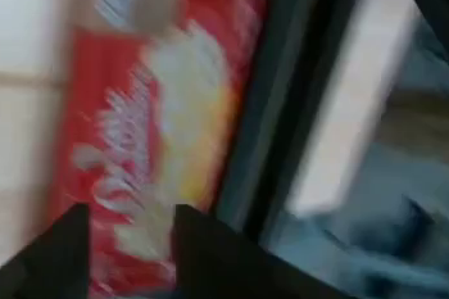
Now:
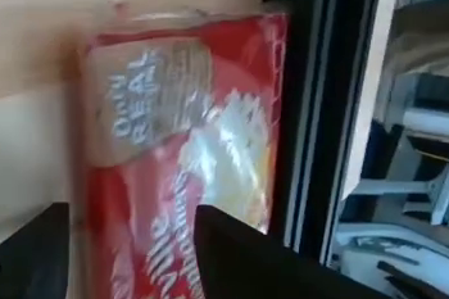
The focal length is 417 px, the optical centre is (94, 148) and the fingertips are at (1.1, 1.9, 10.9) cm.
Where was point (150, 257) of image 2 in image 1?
[106, 119]
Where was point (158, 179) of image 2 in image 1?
[121, 58]
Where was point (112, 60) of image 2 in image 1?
out of view
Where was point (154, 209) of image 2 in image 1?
[114, 79]
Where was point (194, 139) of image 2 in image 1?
[153, 44]
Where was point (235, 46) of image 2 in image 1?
out of view
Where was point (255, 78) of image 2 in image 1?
[222, 27]
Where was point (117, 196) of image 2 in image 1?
[88, 52]
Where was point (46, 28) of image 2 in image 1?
out of view
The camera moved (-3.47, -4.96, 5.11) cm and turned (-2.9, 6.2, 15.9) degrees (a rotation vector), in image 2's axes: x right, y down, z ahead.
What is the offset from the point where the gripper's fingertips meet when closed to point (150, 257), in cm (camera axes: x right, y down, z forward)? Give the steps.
Same point in image 1: (106, 119)
Lens distortion: small
Without the rotation = (106, 119) rotated by (2.9, -6.2, -15.9) degrees = (50, 102)
Disparity in y = 102 - 257 = -155 px
Pixels from centre = 102 - 148 = -46 px
Depth = (focal length * move down - pixels from centre * move ahead) / disparity = (417 * (-4.96) - (-46) * 5.11) / (-155) = (-2068.32 - (-235.06)) / (-155) = -1833.26 / (-155) = 11.8 cm
Right of the camera = (x - centre x) * depth / focal length = (150 - 94) * 11.8 / 417 = 1.6 cm
Down from the camera = (y - centre y) * depth / focal length = (257 - 148) * 11.8 / 417 = 3.1 cm
From the fingertips = (right, down, depth) - fingertips = (1.6, 3.1, 11.8) - (1.1, 1.9, 10.9) = (0.5, 1.2, 0.9) cm
Between the fingers? maybe
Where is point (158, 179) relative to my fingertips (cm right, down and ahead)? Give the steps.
Same point in image 1: (121, 58)
Lens distortion: small
Without the rotation = (121, 58) rotated by (2.9, -6.2, -15.9) degrees = (47, 38)
Disparity in y = 38 - 179 = -141 px
Pixels from centre = 38 - 148 = -110 px
Depth = (focal length * move down - pixels from centre * move ahead) / disparity = (417 * (-4.96) - (-110) * 5.11) / (-141) = (-2068.32 - (-562.1)) / (-141) = -1506.22 / (-141) = 10.7 cm
Right of the camera = (x - centre x) * depth / focal length = (158 - 94) * 10.7 / 417 = 1.6 cm
Down from the camera = (y - centre y) * depth / focal length = (179 - 148) * 10.7 / 417 = 0.8 cm
From the fingertips = (right, down, depth) - fingertips = (1.6, 0.8, 10.7) - (1.1, 1.9, 10.9) = (0.5, -1.1, -0.2) cm
Between the fingers? maybe
